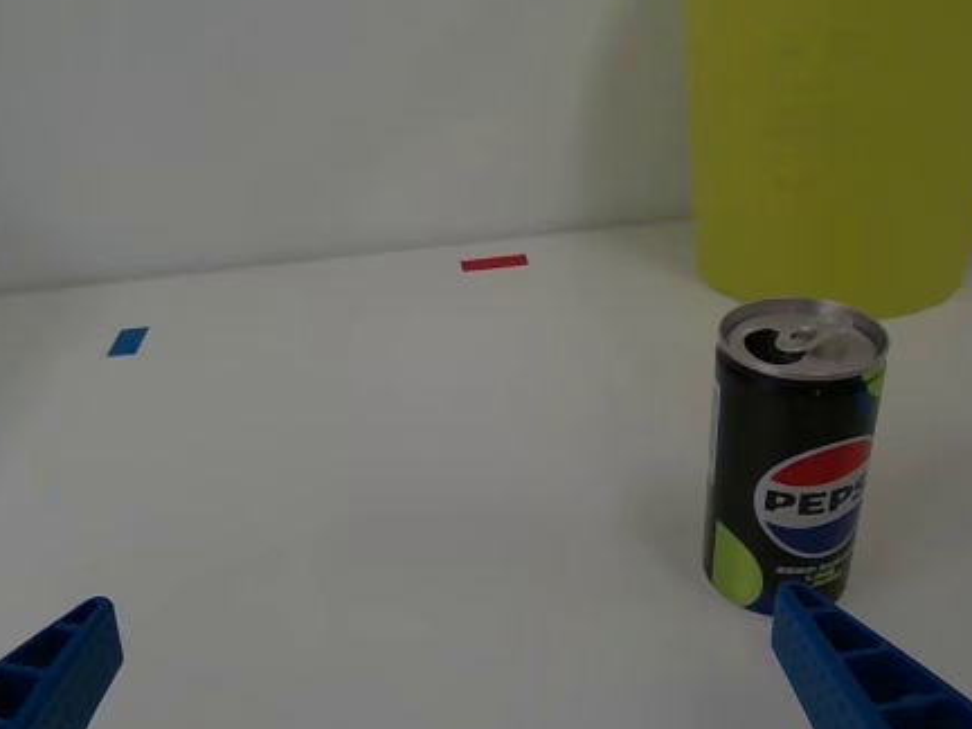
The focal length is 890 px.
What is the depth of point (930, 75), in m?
0.418
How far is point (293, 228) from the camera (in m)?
0.648
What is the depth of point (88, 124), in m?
0.602
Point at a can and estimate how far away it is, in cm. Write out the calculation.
Position in the image: (795, 453)
Opposite edges: (713, 452), (866, 462)
Size in the image = √((866 - 713)² + (462 - 452)²) = 153 px
Actual size ≈ 4.8 cm
Distance = focal length · actual size / size in the image = 890 · 4.8 / 153 = 27.9 cm
